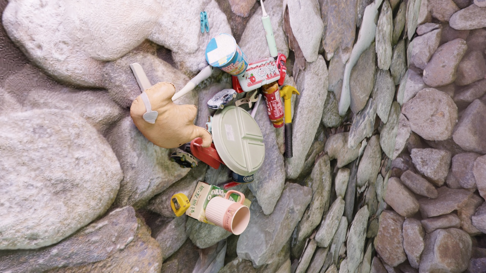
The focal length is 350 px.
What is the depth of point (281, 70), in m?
1.220
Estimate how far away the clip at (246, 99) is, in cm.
114.4
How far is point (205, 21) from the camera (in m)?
0.936
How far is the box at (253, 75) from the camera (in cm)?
113.1
